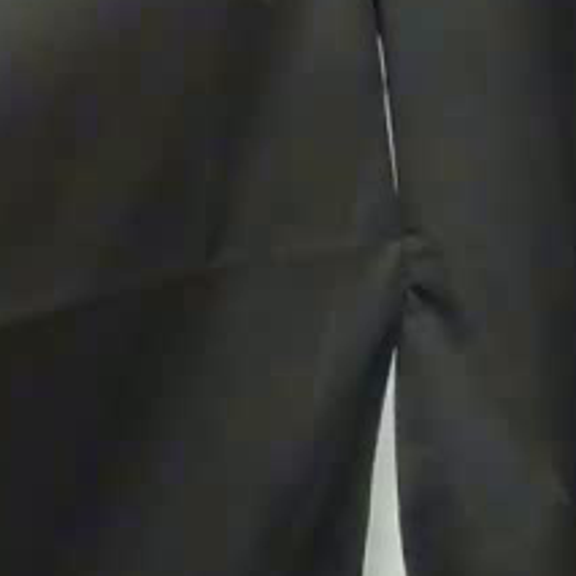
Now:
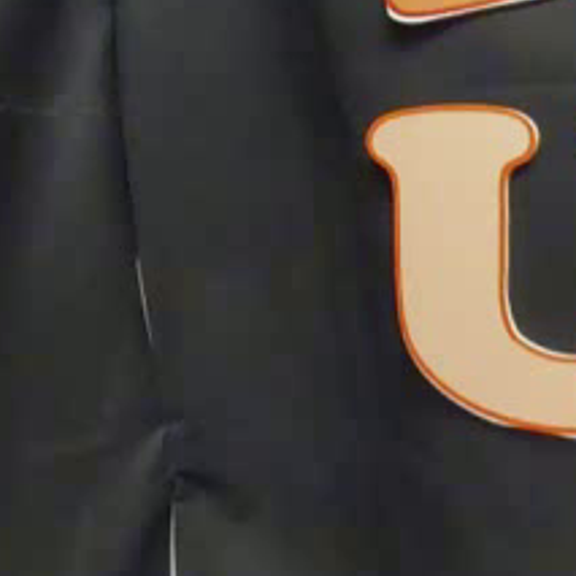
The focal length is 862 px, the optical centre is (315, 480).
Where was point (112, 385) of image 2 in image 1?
[357, 202]
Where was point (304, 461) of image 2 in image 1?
[539, 286]
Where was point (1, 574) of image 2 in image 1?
[258, 365]
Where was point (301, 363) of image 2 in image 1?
[545, 193]
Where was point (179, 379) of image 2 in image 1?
[414, 206]
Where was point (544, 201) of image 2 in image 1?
out of view
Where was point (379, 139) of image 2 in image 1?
out of view
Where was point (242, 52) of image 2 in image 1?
out of view
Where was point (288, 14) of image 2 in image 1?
out of view
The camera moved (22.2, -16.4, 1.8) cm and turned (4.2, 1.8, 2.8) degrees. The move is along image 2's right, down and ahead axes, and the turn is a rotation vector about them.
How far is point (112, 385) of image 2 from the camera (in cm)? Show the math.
Match in image 1: (357, 202)
Lens distortion: too large to triangulate
Depth by eye ≈ 90.9 cm
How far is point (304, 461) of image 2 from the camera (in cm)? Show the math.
Match in image 1: (539, 286)
Lens distortion: too large to triangulate
Depth by eye ≈ 91.9 cm
